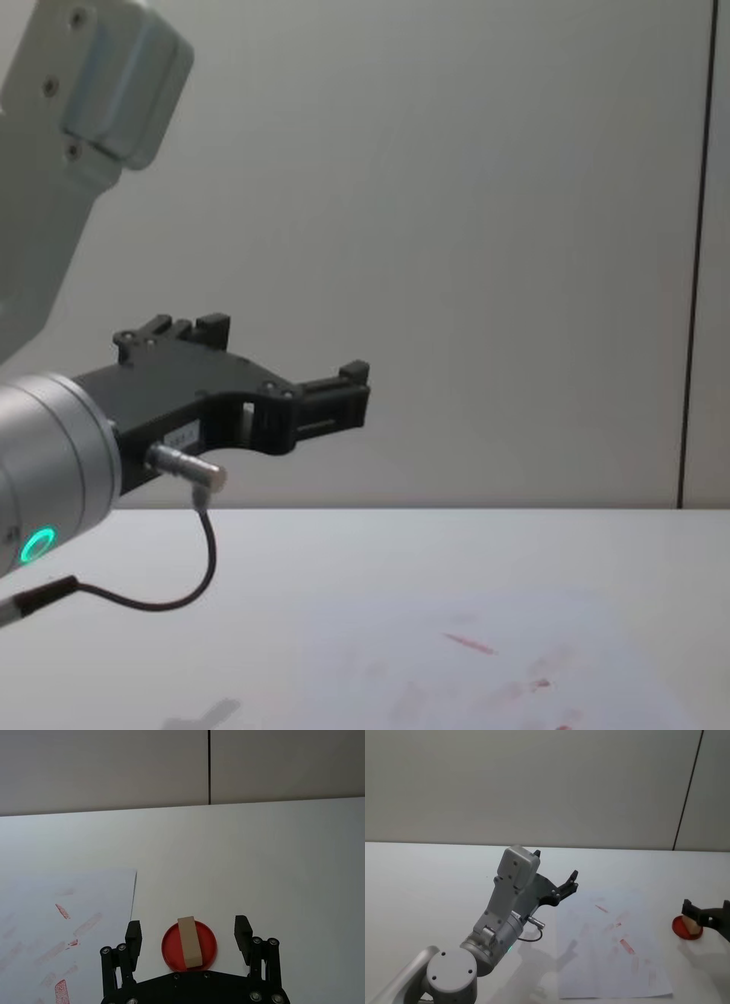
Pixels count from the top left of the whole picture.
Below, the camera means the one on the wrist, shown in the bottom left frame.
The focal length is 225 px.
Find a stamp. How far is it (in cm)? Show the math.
Position in the image: (188, 941)
Edges: (185, 917), (194, 966)
Size in pixels = sqrt((194 - 185)^2 + (966 - 917)^2) = 50 px
Physical size: about 5.2 cm
Depth = focal length * physical size / size in pixels = 225 * 5.2 / 50 = 23.4 cm
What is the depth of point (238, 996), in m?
0.100
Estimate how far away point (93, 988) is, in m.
0.249
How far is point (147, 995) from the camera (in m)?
0.101
